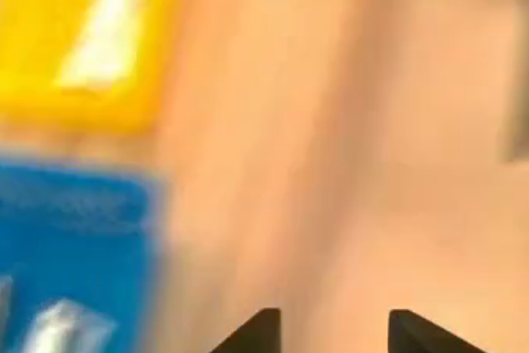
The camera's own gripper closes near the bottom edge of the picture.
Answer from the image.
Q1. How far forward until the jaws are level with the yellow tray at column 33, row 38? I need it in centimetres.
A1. 18.2

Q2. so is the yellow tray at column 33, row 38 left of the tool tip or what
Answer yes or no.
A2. Yes.

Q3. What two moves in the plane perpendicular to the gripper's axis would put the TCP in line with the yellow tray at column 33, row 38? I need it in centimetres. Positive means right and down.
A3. [-14.2, -6.8]

